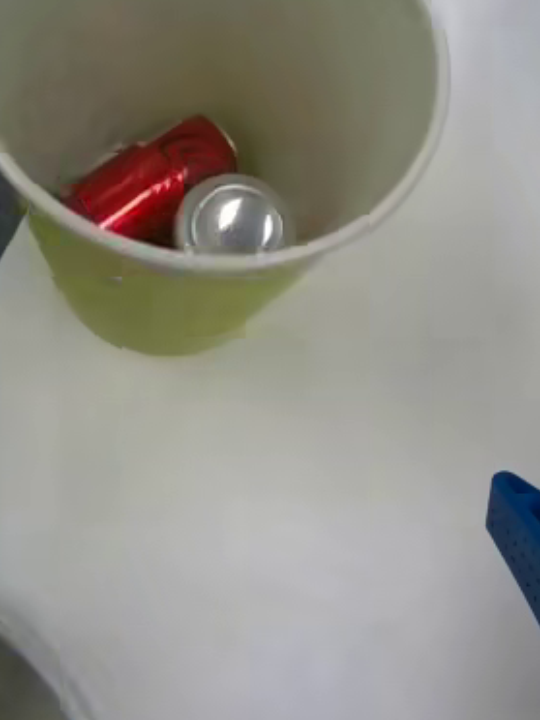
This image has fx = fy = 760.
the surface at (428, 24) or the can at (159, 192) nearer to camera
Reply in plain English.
In the comparison between the surface at (428, 24) and the can at (159, 192), the closer to the camera is the surface at (428, 24).
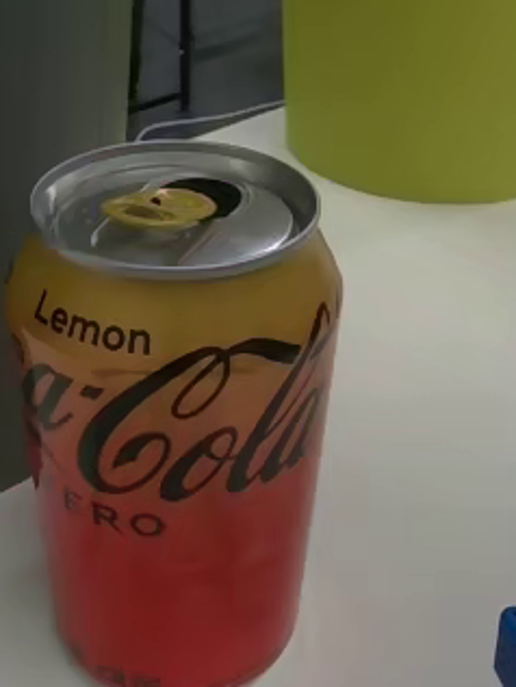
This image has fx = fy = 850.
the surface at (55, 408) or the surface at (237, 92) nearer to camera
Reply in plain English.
In the comparison between the surface at (55, 408) and the surface at (237, 92), the closer to the camera is the surface at (55, 408).
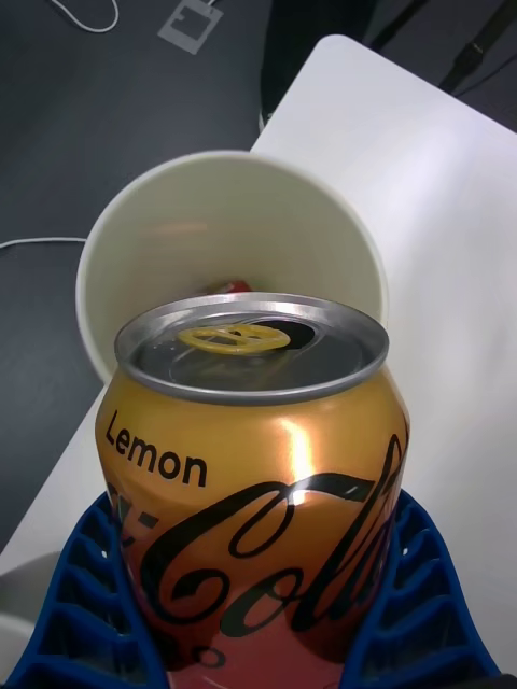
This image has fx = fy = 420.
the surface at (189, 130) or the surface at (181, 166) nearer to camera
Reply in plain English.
In the comparison between the surface at (189, 130) and the surface at (181, 166), the closer to the camera is the surface at (181, 166).
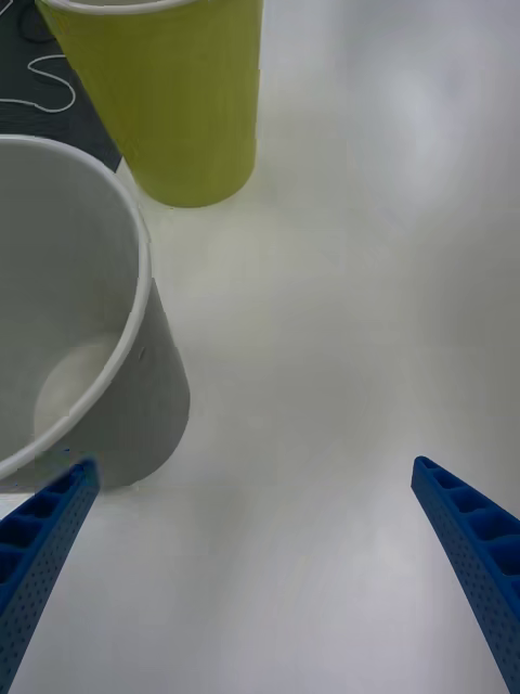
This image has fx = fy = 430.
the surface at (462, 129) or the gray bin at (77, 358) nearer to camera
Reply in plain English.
In the comparison between the surface at (462, 129) and the gray bin at (77, 358), the closer to the camera is the gray bin at (77, 358).
